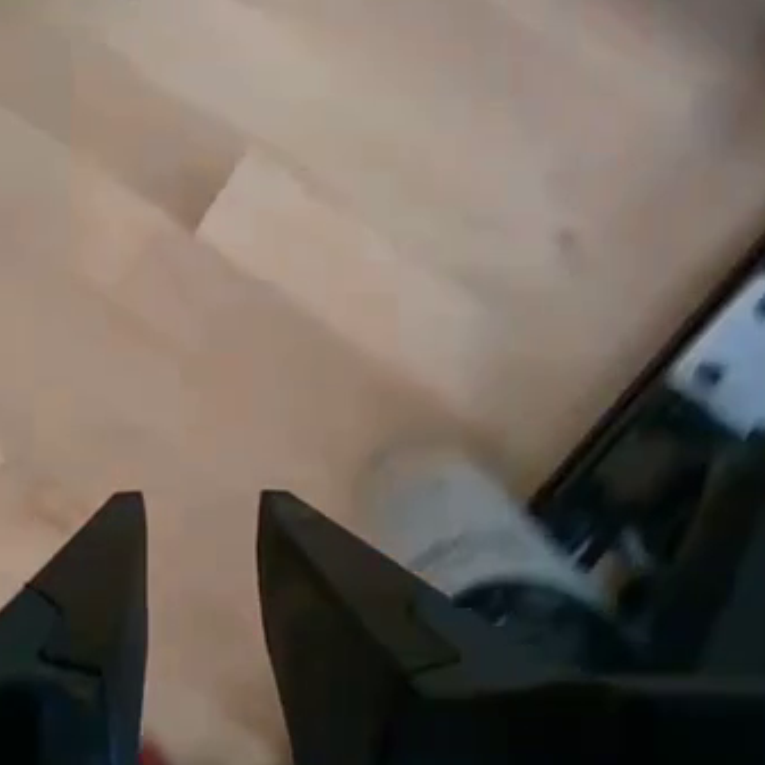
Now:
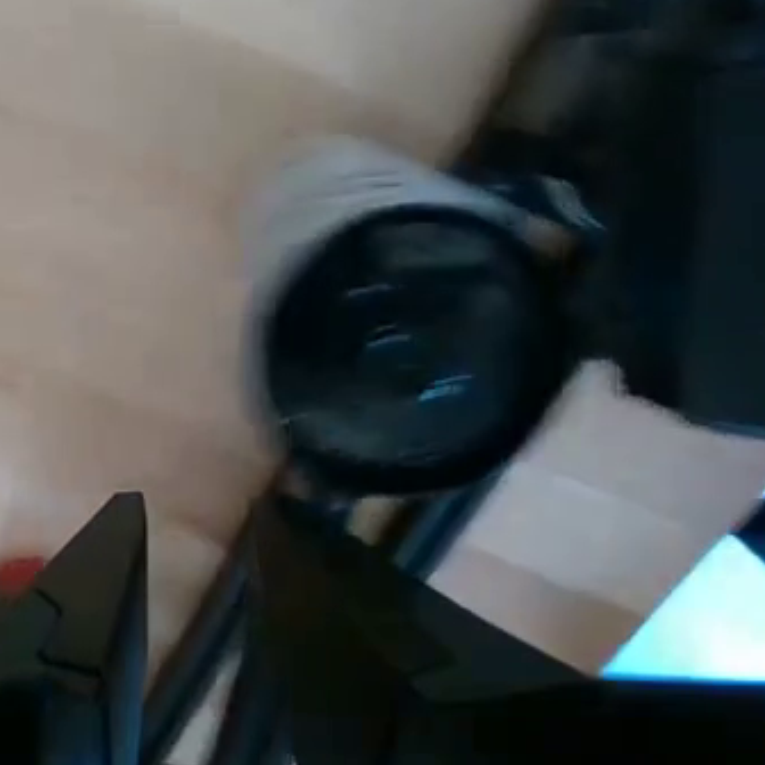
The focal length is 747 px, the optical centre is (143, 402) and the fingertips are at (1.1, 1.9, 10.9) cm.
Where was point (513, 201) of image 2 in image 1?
[591, 562]
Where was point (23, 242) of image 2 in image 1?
[185, 465]
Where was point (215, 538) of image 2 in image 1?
[271, 744]
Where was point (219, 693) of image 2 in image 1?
out of view
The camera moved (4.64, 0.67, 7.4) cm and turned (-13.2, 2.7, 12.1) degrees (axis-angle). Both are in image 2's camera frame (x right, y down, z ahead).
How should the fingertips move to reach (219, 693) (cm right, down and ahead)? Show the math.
Match in image 1: out of view, so can't triangulate
Depth by eye ≈ 33.8 cm
Right of the camera = (x - centre x) · depth / focal length = (219 - 143) · 33.8 / 747 = 3.4 cm
Down from the camera = (y - centre y) · depth / focal length = (693 - 402) · 33.8 / 747 = 13.2 cm
Offset = (right, down, depth) - fingertips = (3.4, 13.2, 33.8) - (1.1, 1.9, 10.9) = (2.3, 11.3, 22.9) cm
Between the fingers? no
